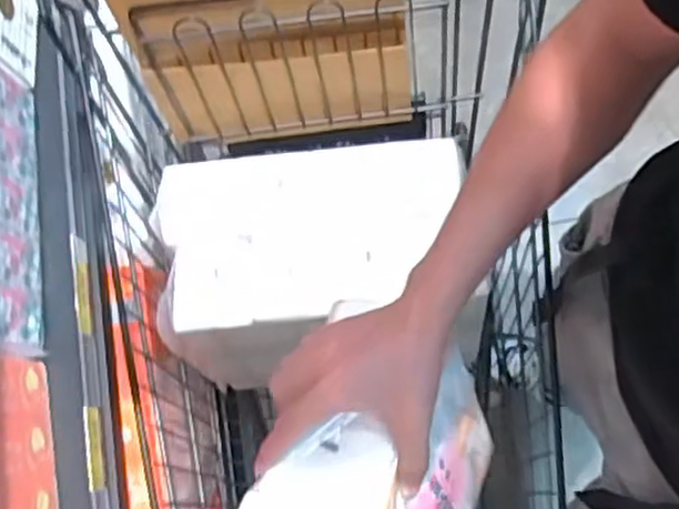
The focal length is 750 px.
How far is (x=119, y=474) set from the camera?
93.9 cm

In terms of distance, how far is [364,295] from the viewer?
0.734 meters

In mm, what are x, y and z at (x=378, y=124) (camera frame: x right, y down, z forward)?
(44, -142, 806)

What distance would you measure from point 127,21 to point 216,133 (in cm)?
17.2

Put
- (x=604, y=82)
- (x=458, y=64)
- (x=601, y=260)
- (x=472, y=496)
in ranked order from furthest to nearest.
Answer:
(x=458, y=64)
(x=472, y=496)
(x=601, y=260)
(x=604, y=82)

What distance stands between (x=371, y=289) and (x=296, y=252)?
0.278 ft

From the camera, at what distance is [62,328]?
0.954m

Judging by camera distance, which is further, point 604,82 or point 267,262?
point 267,262

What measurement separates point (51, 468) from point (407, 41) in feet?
2.015

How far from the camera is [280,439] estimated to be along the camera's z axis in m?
0.504

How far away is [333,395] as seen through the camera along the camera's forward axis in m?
0.485

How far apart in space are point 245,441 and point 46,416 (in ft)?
0.757

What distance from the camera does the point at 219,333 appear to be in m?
0.741

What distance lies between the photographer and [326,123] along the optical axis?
79.9cm

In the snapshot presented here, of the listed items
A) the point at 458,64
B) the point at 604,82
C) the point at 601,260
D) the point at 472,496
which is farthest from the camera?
the point at 458,64

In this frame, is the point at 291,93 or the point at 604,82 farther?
the point at 291,93

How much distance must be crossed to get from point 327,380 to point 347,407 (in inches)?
0.84

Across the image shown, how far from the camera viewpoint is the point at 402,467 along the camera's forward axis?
484 mm

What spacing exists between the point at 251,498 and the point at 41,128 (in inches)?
26.25

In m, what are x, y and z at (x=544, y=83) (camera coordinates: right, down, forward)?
(0.119, -0.099, 0.421)

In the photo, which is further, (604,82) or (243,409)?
(243,409)

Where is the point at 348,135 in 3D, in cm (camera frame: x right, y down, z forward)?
(1.2, -13.0, 81.0)

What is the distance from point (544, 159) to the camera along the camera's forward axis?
0.433 meters
